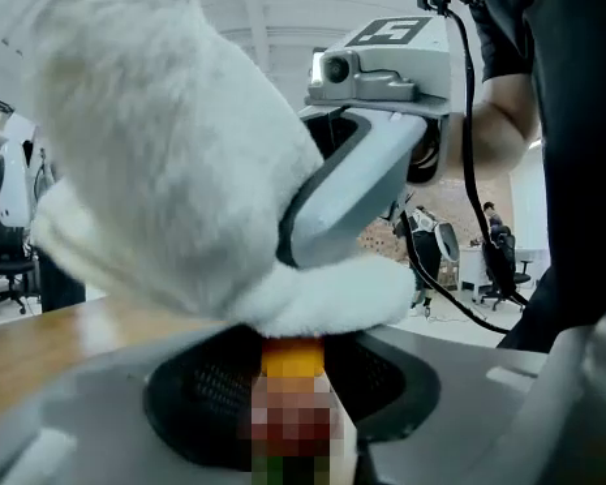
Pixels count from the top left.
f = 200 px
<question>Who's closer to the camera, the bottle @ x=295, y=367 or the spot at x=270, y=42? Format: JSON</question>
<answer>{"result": "bottle @ x=295, y=367"}</answer>
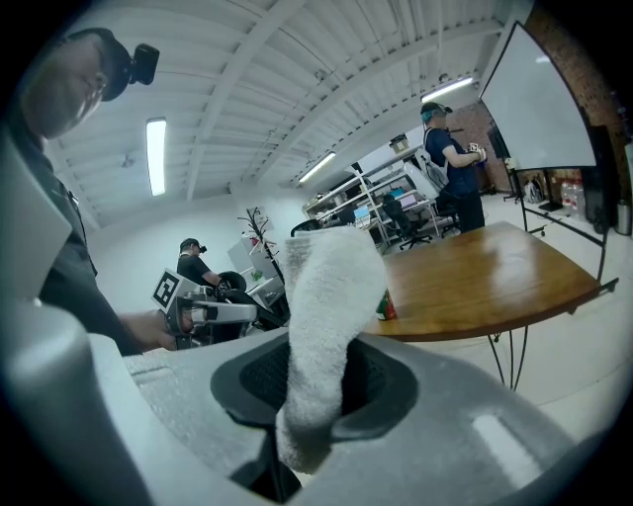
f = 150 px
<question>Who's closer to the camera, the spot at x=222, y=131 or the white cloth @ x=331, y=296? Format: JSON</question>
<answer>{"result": "white cloth @ x=331, y=296"}</answer>
